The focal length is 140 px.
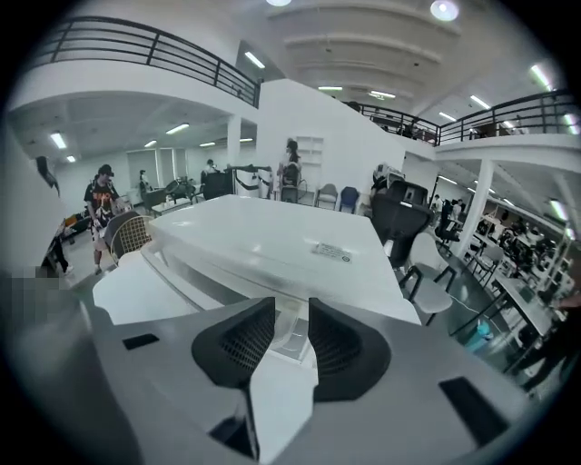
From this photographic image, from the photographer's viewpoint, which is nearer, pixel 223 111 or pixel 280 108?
pixel 223 111

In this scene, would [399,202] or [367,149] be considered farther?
[367,149]

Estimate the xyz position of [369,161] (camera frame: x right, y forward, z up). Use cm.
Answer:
(185.7, 272.2, 165.0)

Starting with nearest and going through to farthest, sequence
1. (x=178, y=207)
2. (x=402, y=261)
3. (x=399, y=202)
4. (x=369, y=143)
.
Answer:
(x=399, y=202) < (x=402, y=261) < (x=178, y=207) < (x=369, y=143)

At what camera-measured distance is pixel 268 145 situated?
10.273ft

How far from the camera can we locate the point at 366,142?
2.573 meters

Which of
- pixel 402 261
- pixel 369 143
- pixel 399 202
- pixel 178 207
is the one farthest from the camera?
pixel 369 143

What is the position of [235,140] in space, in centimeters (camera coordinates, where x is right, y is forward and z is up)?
(-129.4, 274.9, 216.2)

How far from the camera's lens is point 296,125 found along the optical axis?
2.769 metres

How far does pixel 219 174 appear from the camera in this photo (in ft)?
7.792

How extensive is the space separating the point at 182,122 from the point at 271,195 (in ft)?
10.305

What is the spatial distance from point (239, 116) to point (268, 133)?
825mm

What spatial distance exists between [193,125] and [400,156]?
539.6cm

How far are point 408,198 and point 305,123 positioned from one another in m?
3.011

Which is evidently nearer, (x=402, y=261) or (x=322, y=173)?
(x=402, y=261)

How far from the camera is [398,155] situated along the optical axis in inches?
97.87

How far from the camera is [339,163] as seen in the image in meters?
2.931

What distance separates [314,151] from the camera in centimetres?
294.2

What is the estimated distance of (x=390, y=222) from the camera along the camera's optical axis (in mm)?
1019

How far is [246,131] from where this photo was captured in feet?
11.171

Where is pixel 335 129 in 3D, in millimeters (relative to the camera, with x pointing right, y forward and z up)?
(1030, 2615, 2344)

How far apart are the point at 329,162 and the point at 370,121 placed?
1412 millimetres

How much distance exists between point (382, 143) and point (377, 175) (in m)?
0.783
